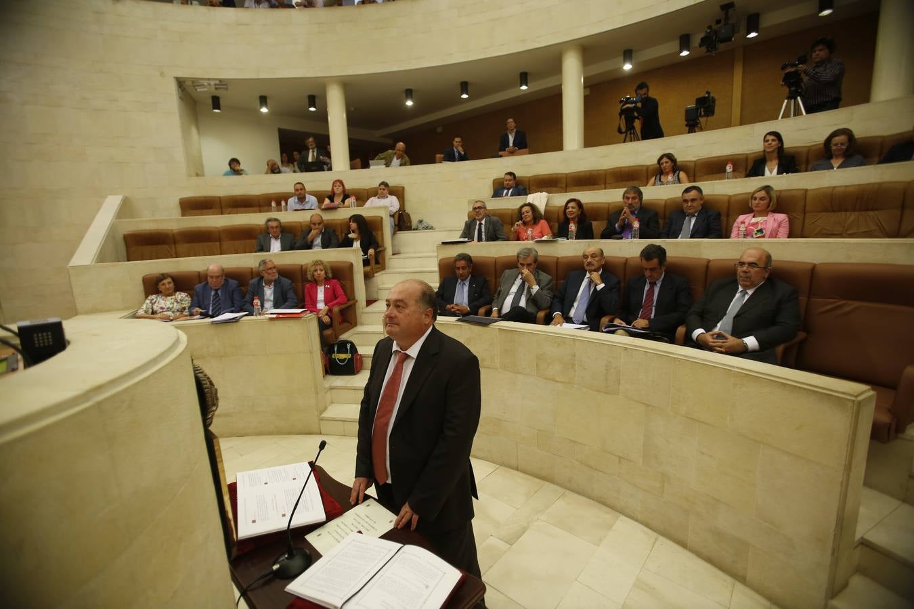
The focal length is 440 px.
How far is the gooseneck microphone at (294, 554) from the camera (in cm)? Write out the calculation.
Edges: (325, 441), (279, 579)
Actual size parallel to the image plane ≈ 36.3 cm
Size in the image = √((325 - 279)² + (579 - 441)²) = 145 px
Distance from the camera = focal length × actual size / size in the image = 440 × 36.3 / 145 = 110.2 cm
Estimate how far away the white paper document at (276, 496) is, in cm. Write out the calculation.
Edges: (237, 508), (319, 490)
Actual size parallel to the image plane ≈ 25.4 cm
Size in the image = √((319 - 237)² + (508 - 490)²) = 84 px
Distance from the camera = focal length × actual size / size in the image = 440 × 25.4 / 84 = 133.0 cm
